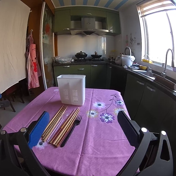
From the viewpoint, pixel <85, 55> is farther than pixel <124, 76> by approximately 0.775 m.
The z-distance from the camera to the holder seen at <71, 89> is 0.415 m.
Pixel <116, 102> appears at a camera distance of 0.473 m.
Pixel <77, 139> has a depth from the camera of 0.253 m.
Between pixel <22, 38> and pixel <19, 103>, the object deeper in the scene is pixel <19, 103>.
